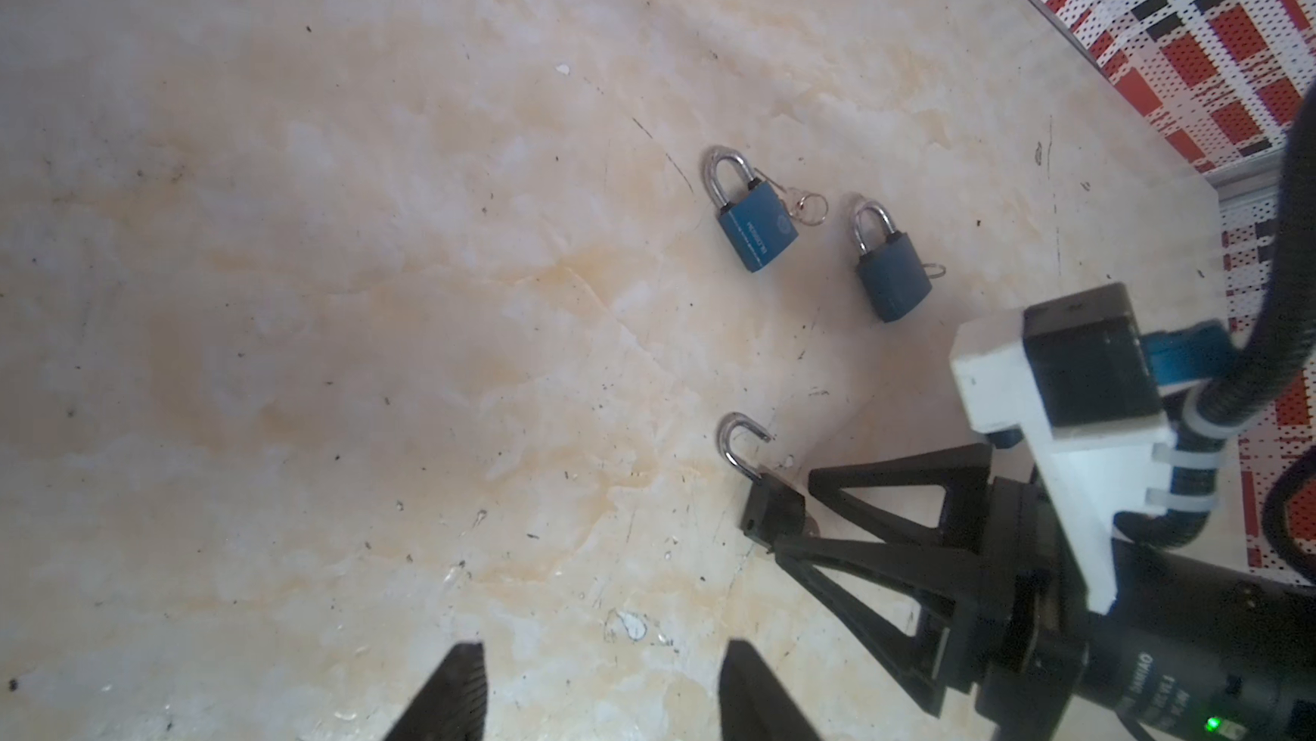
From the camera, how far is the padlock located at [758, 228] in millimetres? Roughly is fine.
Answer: 273mm
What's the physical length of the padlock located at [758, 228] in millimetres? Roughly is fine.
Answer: 66mm
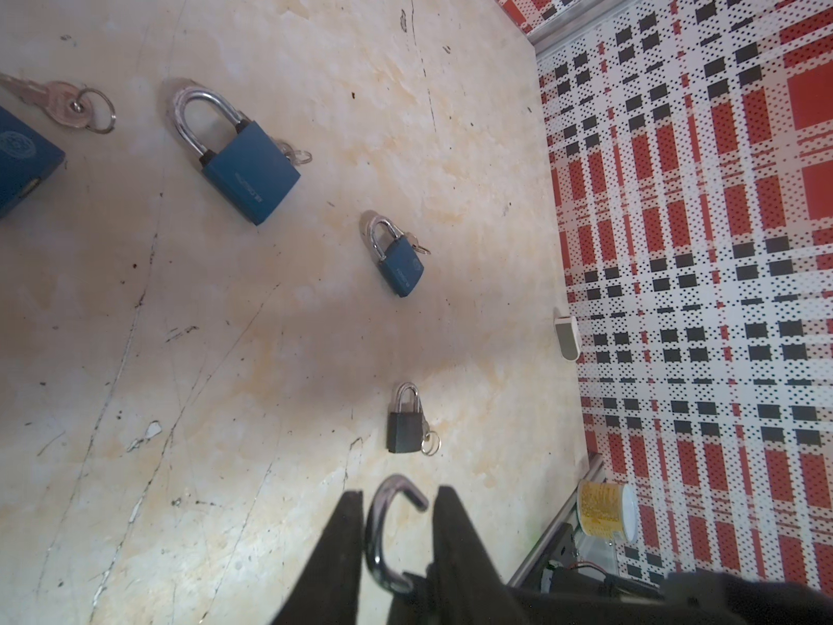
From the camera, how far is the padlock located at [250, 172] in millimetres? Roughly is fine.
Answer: 201mm
